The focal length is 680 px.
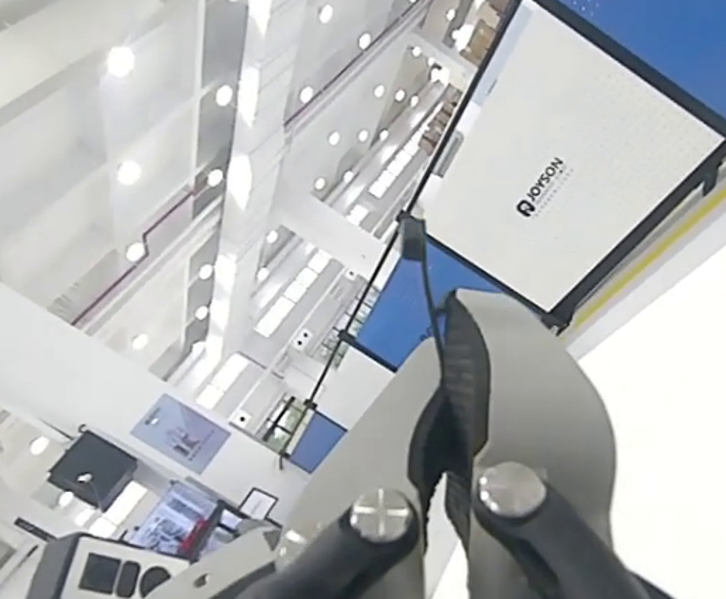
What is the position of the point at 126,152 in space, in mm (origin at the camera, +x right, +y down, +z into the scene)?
(-1870, -1187, 5765)

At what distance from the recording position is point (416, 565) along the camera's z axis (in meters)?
0.082

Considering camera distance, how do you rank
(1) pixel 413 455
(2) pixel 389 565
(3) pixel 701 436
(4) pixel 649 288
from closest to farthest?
1. (2) pixel 389 565
2. (1) pixel 413 455
3. (3) pixel 701 436
4. (4) pixel 649 288

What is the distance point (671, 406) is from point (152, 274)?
6.563 metres

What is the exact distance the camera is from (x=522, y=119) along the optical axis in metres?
2.776

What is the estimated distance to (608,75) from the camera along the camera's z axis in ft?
8.022

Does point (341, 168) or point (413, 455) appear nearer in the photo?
point (413, 455)

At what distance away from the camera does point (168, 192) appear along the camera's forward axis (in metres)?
6.372

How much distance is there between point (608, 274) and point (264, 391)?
4341mm

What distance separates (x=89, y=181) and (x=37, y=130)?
0.620 m

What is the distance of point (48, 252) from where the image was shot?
5.684m

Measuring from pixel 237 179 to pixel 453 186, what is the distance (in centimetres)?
389.0

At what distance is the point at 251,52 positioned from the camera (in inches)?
237.65

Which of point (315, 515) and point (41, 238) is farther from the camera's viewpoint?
point (41, 238)

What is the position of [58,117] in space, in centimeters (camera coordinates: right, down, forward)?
(-214.5, -130.3, 517.4)

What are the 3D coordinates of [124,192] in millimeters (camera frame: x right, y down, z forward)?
(-1995, -909, 6083)

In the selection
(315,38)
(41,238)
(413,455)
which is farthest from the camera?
(315,38)

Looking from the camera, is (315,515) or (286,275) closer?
(315,515)

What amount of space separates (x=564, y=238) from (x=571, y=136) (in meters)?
0.577

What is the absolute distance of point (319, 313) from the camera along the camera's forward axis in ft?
22.417

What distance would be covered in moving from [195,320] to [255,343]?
75.3 cm

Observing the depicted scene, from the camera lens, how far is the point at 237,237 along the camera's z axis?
270.68 inches

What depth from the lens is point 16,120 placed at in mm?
4903
